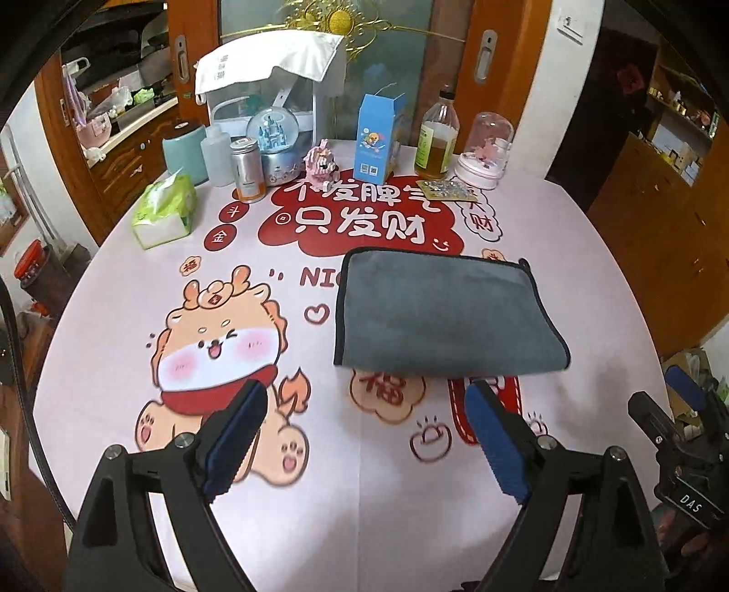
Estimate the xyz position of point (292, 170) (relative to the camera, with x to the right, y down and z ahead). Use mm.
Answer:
(-132, -259, 468)

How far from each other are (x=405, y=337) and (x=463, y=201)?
0.357 meters

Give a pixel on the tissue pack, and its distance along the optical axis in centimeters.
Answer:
[164,212], 35.2 centimeters

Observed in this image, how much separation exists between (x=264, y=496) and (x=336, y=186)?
0.504 metres

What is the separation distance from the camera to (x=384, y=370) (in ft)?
0.933

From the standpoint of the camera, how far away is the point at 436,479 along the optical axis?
0.236m

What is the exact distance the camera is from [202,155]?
43.9 cm

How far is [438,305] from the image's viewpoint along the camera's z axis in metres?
0.341

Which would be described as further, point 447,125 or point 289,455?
point 447,125

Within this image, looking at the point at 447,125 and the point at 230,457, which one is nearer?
the point at 230,457

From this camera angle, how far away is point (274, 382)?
0.282 m

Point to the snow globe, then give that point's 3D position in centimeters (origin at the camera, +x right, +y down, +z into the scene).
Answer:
[272, 130], at (-16.4, -32.5, 41.7)

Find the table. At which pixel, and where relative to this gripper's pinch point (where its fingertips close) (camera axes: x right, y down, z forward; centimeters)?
(570, 219), offset (53.4, -26.4, 41.7)

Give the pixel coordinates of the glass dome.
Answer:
(488, 148)

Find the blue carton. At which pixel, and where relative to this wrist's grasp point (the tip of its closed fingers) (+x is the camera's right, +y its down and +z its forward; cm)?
(378, 135), offset (2.9, -33.9, 29.3)

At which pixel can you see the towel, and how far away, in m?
(442, 314), 0.332 m

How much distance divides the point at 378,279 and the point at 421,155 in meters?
0.330

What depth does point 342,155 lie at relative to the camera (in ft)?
1.911

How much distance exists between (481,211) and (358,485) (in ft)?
1.676

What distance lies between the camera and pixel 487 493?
0.225m

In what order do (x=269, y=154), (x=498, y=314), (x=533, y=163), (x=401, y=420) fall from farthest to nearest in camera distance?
(x=533, y=163)
(x=269, y=154)
(x=498, y=314)
(x=401, y=420)

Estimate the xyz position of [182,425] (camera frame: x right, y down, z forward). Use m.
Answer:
(-0.196, 0.128, 0.240)

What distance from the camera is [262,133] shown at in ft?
1.345
